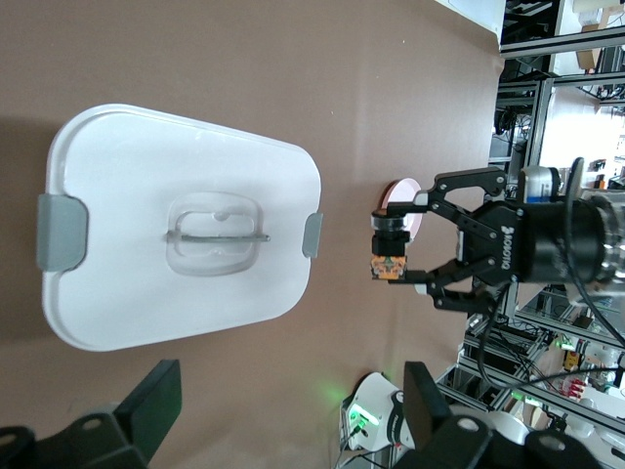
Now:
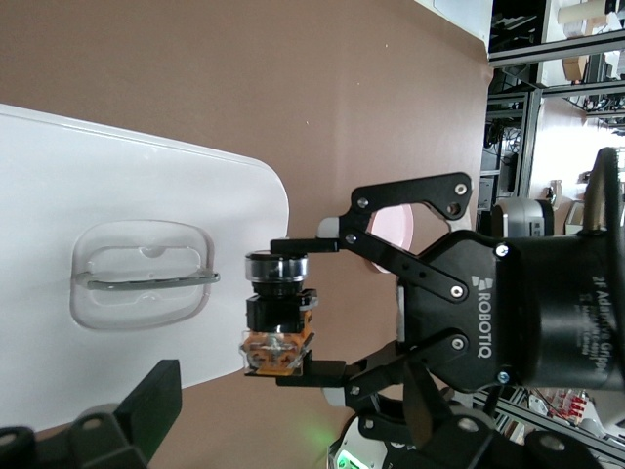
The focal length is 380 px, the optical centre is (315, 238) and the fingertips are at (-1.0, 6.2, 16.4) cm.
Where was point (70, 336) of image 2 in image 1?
[166, 277]
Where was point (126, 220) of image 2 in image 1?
[203, 191]
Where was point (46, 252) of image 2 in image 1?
[151, 214]
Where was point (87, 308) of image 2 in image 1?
[175, 257]
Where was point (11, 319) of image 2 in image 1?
[129, 261]
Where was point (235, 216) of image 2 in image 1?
[280, 191]
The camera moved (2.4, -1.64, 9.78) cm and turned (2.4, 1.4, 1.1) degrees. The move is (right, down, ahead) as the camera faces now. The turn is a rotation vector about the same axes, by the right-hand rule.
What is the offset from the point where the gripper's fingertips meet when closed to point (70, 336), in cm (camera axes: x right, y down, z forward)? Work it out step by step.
In image 1: (166, 277)
Lens distortion: small
With the camera's turn undone = (166, 277) rotated by (-2.4, -1.4, -1.1) degrees = (155, 297)
Disparity in x = 155 - 70 = 85 px
Pixels from centre = 155 - 315 = -160 px
Depth = (focal length * move right - pixels from centre * move ahead) / disparity = (380 * 2.4 - (-160) * 9.78) / 85 = (912 - (-1564.8)) / 85 = 2476.8 / 85 = 29.1 cm
Right of the camera ~ -19.0 cm
Down from the camera ~ 7.6 cm
From the fingertips = (right, down, depth) - fingertips = (-19.0, 7.6, 29.1) - (-1.0, 6.2, 16.4) = (-18.0, 1.4, 12.7) cm
If I closed now, would that point be between the fingertips? no
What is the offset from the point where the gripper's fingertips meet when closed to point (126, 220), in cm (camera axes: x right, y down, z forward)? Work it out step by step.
In image 1: (203, 191)
Lens distortion: small
With the camera's turn undone = (203, 191) rotated by (-2.4, -1.4, -1.1) degrees = (193, 209)
Disparity in x = 193 - 126 = 67 px
Pixels from centre = 193 - 315 = -122 px
Depth = (focal length * move right - pixels from centre * move ahead) / disparity = (380 * 2.4 - (-122) * 9.78) / 67 = (912 - (-1193.16)) / 67 = 2105.16 / 67 = 31.4 cm
Right of the camera = (x - centre x) * depth / focal length = (126 - 315) * 31.4 / 380 = -15.6 cm
Down from the camera = (y - centre y) * depth / focal length = (220 - 238) * 31.4 / 380 = -1.5 cm
From the fingertips = (right, down, depth) - fingertips = (-15.6, -1.5, 31.4) - (-1.0, 6.2, 16.4) = (-14.6, -7.7, 15.0) cm
If I closed now, would that point be between the fingertips? no
